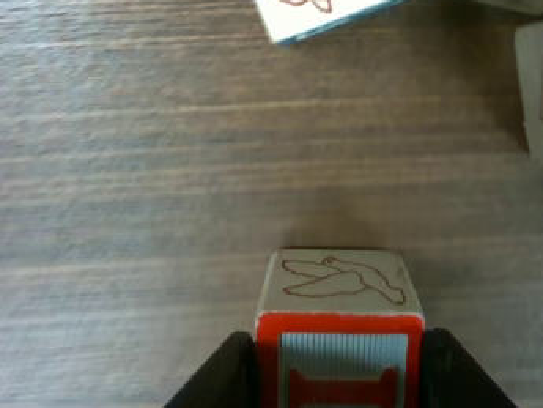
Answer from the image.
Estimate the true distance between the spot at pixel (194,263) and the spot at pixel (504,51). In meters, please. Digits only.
0.086
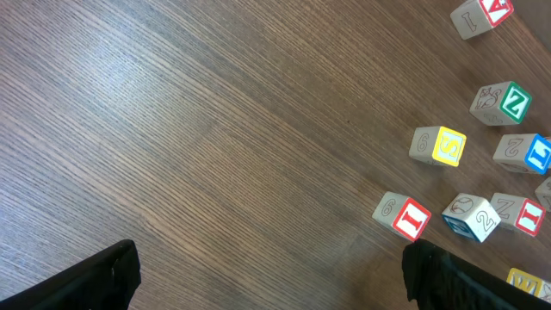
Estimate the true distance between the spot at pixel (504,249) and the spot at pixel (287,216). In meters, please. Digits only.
0.249
